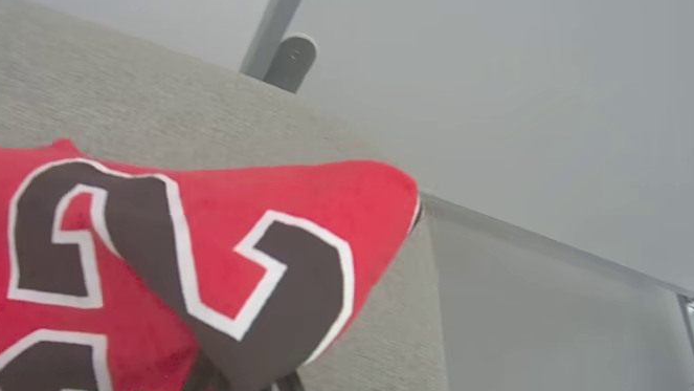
> I want to know how far point (x=98, y=111) is from the camera.
Roughly 27.9 cm.
> I want to know how far point (x=383, y=362) is from the camera.
Roughly 29.6 cm.
> I want to know how far point (x=82, y=34) is from the camera.
Roughly 30.6 cm.
> I want to know how far point (x=223, y=80) is from the camera.
Roughly 35.1 cm.
> I want to know how far point (x=94, y=122) is from the camera.
Roughly 27.4 cm.
> I want to know how far point (x=89, y=8) is from the camera.
Roughly 46.8 cm.
> Find out if point (x=160, y=96) is farther than 20 cm from the camera
Yes.
